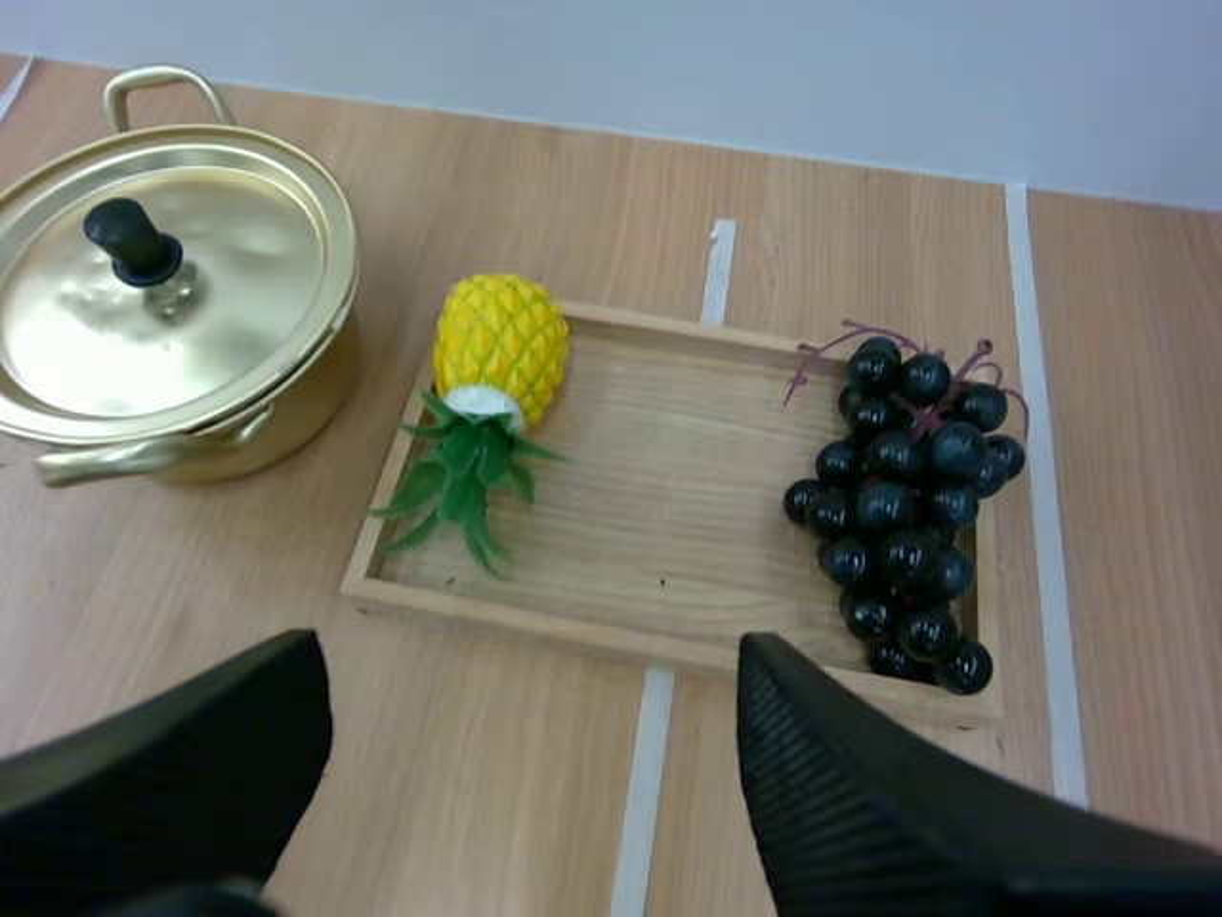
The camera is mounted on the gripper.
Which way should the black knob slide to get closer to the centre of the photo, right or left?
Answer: Right
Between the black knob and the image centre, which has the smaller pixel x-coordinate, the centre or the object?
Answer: The object
